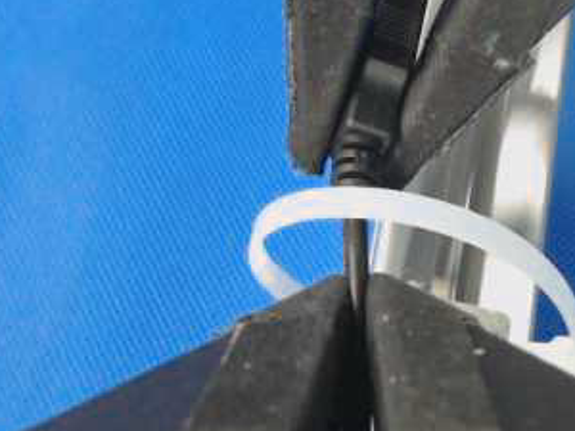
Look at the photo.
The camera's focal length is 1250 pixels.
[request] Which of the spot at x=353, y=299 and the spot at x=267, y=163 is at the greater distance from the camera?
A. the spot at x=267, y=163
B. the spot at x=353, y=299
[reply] A
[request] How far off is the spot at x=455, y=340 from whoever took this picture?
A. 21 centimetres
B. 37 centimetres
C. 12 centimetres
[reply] C
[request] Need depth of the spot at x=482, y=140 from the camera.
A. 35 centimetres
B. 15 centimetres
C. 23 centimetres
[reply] C
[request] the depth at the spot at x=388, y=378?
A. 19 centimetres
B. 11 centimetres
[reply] B
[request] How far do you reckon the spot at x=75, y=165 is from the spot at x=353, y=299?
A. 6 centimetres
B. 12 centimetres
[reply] B
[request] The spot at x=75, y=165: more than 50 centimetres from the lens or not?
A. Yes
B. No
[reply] B
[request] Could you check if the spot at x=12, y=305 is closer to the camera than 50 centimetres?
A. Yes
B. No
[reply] A
